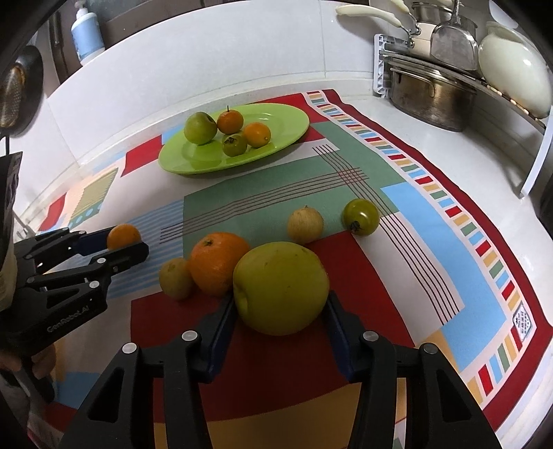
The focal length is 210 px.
Q1. Ignore everything else; how wide is the big yellow-green apple near (281,284)? Give it in centimeters. Reply in plain English.
A1. 4.5 centimetres wide.

Q2. Is the big yellow-green apple near (281,284) farther from the camera than the plate, or is it the other way around? Reply in plain English.
A2. The plate is further.

